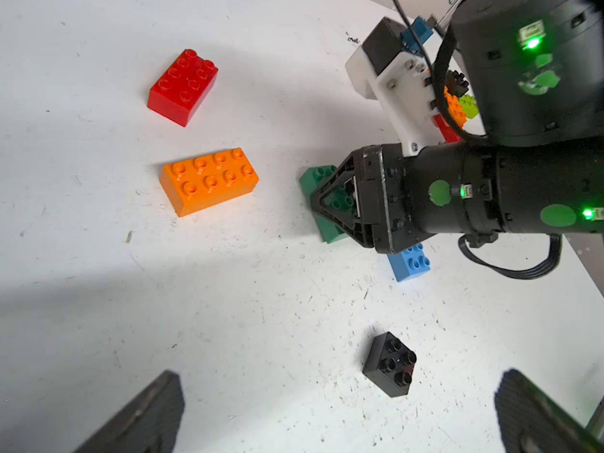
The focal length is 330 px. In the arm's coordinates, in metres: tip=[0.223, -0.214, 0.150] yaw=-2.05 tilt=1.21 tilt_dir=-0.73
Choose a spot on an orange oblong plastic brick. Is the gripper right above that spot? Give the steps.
Orange oblong plastic brick: at (203, 181)
Spot straight below the gripper: (210, 429)
Gap right in the picture ≈ -0.045 m
Gap up in the picture ≈ 0.138 m
Picture right, in the arm's axes = (cos(yaw), sin(yaw)) = (cos(-2.05), sin(-2.05)) = (-0.461, -0.887)
Picture up, in the arm's axes = (-sin(yaw), cos(yaw)) = (0.887, -0.461)
Move = gap right · picture right + gap up · picture up = -0.045 · (-0.461, -0.887) + 0.138 · (0.887, -0.461) = (0.143, -0.024) m
Target = tip + move = (0.223, -0.214) + (0.143, -0.024) = (0.366, -0.238) m
Length of the move = √(0.143² + (-0.024)²) = 0.145 m
Lined up (within 0.02 m)? 0.145 ≥ 0.02, so no
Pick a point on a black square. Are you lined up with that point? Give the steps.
Black square: at (390, 361)
Spot straight below the gripper: (210, 429)
Gap right in the picture ≈ 0.118 m
Gap up in the picture ≈ 0.044 m
Picture right, in the arm's axes = (cos(yaw), sin(yaw)) = (cos(-2.05), sin(-2.05)) = (-0.461, -0.887)
Picture up, in the arm's axes = (-sin(yaw), cos(yaw)) = (0.887, -0.461)
Move = gap right · picture right + gap up · picture up = 0.118 · (-0.461, -0.887) + 0.044 · (0.887, -0.461) = (-0.015, -0.125) m
Target = tip + move = (0.223, -0.214) + (-0.015, -0.125) = (0.208, -0.339) m
Length of the move = √((-0.015)² + (-0.125)²) = 0.126 m
Lined up (within 0.02 m)? 0.126 ≥ 0.02, so no
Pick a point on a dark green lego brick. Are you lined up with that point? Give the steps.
Dark green lego brick: at (316, 175)
Spot straight below the gripper: (210, 429)
Gap right in the picture ≈ 0.045 m
Gap up in the picture ≈ 0.184 m
Picture right, in the arm's axes = (cos(yaw), sin(yaw)) = (cos(-2.05), sin(-2.05)) = (-0.461, -0.887)
Picture up, in the arm's axes = (-sin(yaw), cos(yaw)) = (0.887, -0.461)
Move = gap right · picture right + gap up · picture up = 0.045 · (-0.461, -0.887) + 0.184 · (0.887, -0.461) = (0.142, -0.125) m
Target = tip + move = (0.223, -0.214) + (0.142, -0.125) = (0.365, -0.339) m
Length of the move = √(0.142² + (-0.125)²) = 0.189 m
Lined up (within 0.02 m)? 0.189 ≥ 0.02, so no
